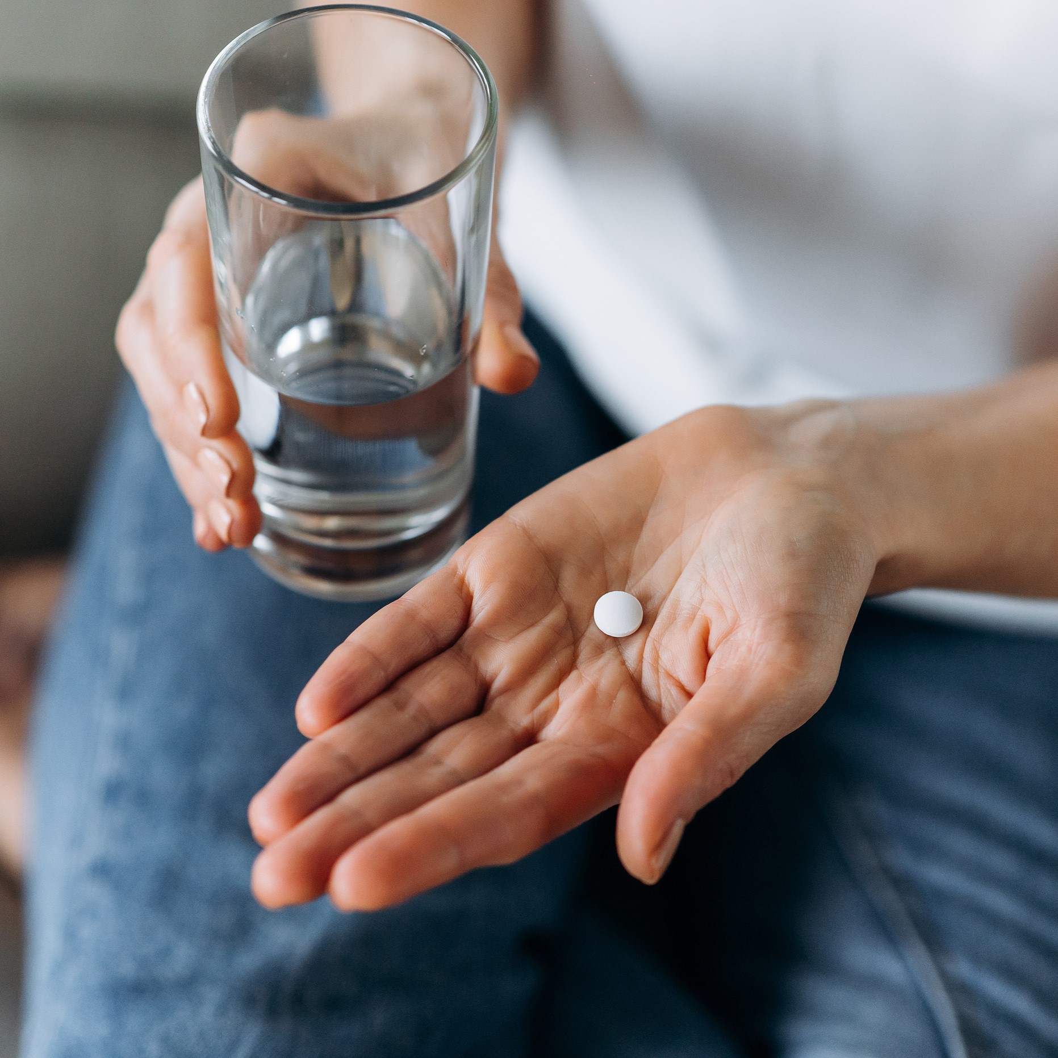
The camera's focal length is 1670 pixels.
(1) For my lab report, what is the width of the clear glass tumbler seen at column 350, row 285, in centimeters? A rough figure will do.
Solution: 6cm.
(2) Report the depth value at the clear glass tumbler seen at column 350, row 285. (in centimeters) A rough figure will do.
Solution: 39cm.
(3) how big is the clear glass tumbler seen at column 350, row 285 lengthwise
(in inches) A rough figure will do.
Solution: 5in.
